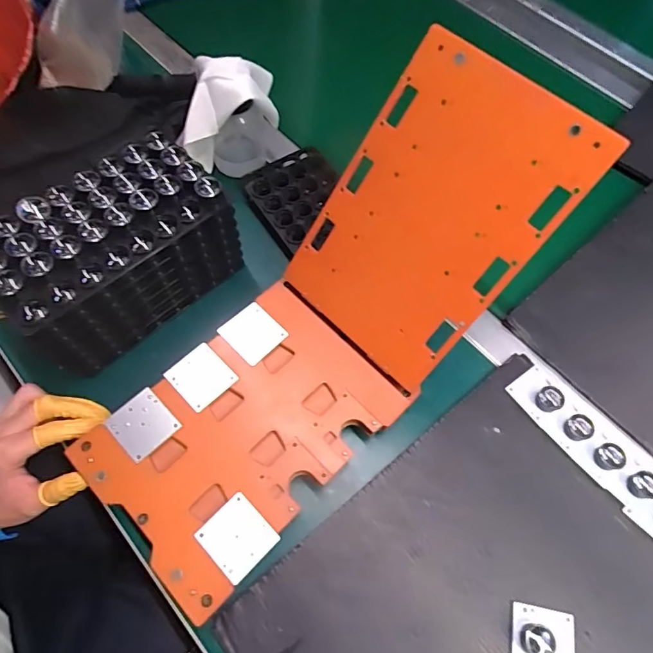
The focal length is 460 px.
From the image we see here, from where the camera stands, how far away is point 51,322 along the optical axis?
348 mm

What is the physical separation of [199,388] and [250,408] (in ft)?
0.15

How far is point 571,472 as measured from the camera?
40.6cm

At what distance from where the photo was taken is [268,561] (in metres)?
0.37

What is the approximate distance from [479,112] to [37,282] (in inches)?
13.66

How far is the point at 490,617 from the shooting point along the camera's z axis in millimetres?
353

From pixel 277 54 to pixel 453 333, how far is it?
0.88 meters

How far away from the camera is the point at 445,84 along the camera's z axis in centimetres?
33.3

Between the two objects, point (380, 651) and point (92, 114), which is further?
point (92, 114)

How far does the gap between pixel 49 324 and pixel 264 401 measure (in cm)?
17.7

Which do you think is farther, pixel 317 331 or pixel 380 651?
pixel 317 331

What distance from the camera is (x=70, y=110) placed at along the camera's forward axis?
53.6 cm

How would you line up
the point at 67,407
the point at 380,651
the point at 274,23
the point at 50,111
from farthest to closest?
the point at 274,23 → the point at 50,111 → the point at 67,407 → the point at 380,651

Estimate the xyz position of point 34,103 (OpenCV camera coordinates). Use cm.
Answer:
(-33.5, -25.6, 52.4)

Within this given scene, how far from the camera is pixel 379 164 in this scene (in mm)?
368

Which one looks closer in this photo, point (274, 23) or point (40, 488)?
point (40, 488)

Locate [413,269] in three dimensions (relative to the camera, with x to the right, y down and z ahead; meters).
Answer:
(0.071, -0.046, 0.372)

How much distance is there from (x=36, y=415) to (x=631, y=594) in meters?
0.51

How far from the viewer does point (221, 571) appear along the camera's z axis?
1.096 feet

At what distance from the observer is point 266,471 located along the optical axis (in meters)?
0.37

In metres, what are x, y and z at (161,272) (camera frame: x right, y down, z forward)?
(-0.143, -0.047, 0.397)

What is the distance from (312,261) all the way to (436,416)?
182mm

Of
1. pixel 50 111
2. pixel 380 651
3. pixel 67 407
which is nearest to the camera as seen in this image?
pixel 380 651
